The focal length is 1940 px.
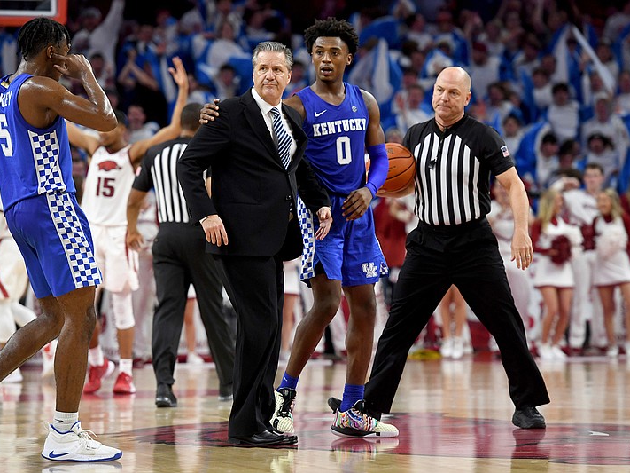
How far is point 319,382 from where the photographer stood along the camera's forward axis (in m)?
18.7

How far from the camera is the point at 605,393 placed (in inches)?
650

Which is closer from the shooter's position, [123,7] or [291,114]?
[291,114]

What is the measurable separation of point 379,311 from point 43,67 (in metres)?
14.9

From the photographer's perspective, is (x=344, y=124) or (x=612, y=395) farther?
(x=612, y=395)

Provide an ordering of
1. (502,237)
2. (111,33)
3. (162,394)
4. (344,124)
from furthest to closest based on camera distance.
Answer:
(111,33) > (502,237) > (162,394) > (344,124)

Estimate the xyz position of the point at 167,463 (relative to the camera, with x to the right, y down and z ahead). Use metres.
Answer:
(-0.74, 1.13, 9.62)

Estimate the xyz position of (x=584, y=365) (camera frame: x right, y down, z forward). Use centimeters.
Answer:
(312, 149, 2248)

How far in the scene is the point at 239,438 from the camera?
10.7 m

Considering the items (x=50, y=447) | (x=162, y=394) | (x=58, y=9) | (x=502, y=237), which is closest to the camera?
(x=50, y=447)

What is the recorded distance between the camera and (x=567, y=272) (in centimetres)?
2517

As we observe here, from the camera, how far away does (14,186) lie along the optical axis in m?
10.0

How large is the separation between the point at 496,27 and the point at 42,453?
26455 mm

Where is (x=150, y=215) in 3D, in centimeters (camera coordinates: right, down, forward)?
(-206, -27, 2416)

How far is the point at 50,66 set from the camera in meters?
10.3

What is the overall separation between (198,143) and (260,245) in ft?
2.15

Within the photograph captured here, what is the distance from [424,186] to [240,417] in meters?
2.65

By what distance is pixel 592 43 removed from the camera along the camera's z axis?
36.2m

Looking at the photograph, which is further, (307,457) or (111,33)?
(111,33)

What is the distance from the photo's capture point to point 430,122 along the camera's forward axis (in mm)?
13019

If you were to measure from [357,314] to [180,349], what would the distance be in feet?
42.2

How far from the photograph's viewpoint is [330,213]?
11.6m

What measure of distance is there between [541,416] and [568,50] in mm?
23377
